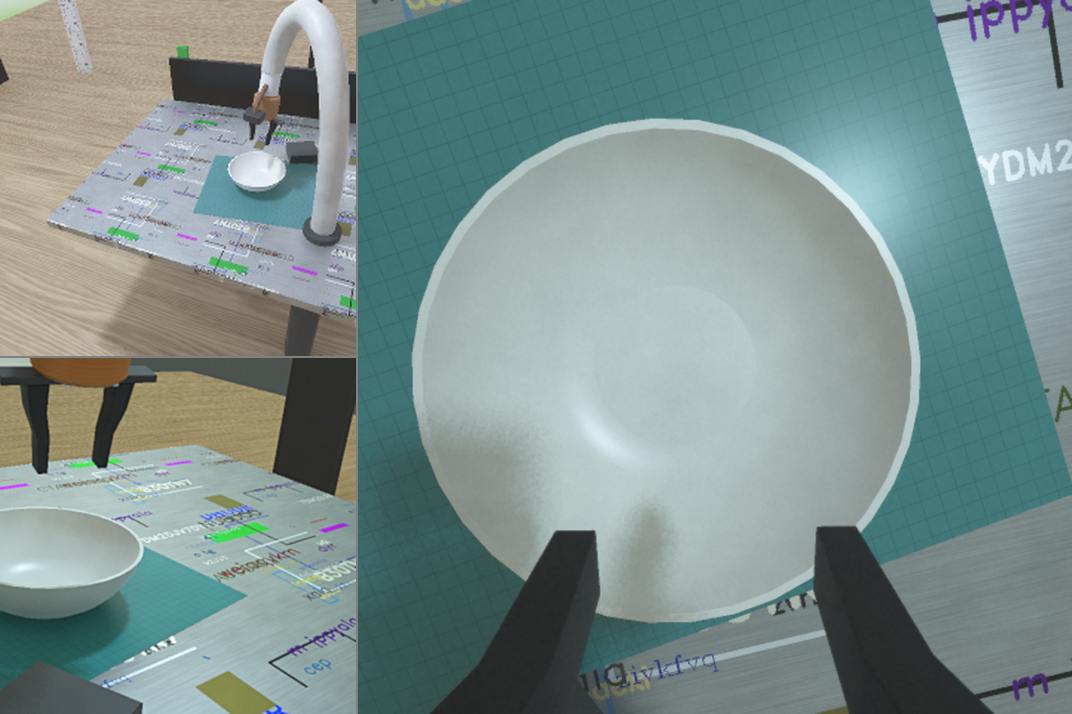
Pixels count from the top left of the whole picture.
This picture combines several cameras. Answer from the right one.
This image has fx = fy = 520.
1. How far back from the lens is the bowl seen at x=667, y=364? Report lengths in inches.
~8.5 in
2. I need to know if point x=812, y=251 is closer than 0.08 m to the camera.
No
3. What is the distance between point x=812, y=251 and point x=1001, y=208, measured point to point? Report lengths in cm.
~9.5 cm
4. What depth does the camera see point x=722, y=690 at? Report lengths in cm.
~23.0 cm
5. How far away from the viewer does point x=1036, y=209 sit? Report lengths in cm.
~22.4 cm
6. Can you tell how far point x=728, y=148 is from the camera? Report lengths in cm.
~16.9 cm
